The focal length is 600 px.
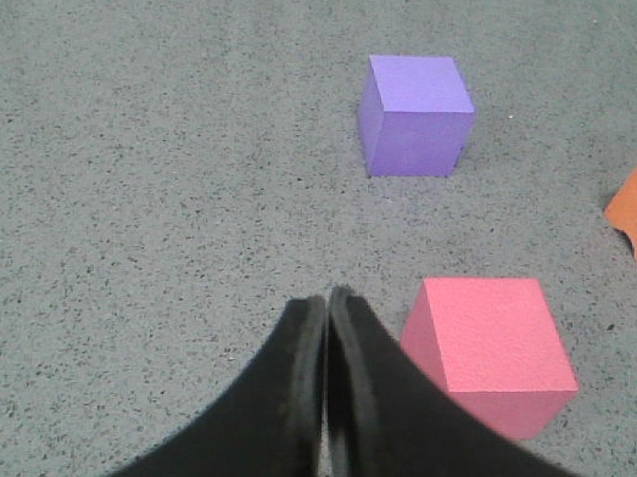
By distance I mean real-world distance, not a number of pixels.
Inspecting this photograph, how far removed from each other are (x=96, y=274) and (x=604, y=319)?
0.982ft

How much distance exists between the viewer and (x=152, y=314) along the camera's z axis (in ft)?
1.096

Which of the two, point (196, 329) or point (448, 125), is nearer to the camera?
point (196, 329)

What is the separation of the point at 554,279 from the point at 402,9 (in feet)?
1.038

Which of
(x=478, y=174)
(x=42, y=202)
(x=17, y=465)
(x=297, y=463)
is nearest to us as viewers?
(x=297, y=463)

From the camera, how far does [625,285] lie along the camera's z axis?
380mm

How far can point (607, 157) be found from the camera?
45.6cm

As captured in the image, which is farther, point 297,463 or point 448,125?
point 448,125

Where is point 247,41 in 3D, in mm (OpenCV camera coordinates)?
(-61, -169, 504)

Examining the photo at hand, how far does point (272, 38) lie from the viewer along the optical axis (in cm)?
51.1

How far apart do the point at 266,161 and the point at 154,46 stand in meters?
0.159

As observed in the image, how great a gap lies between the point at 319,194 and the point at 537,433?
19.2cm

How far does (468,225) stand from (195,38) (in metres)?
0.280

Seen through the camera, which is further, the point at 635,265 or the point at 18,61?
the point at 18,61

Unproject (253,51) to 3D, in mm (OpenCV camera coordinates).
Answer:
(-55, -158, 496)

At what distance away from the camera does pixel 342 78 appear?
0.486 meters

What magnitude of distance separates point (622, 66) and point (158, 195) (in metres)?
0.430

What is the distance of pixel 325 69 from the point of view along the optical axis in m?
0.490

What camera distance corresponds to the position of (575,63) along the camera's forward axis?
533 millimetres

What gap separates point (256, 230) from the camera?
37.8cm

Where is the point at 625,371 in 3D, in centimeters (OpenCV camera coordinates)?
(17.2, 7.4, 34.2)

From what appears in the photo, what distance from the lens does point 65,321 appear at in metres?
0.326

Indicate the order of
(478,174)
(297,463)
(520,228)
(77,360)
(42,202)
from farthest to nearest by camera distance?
1. (478,174)
2. (520,228)
3. (42,202)
4. (77,360)
5. (297,463)
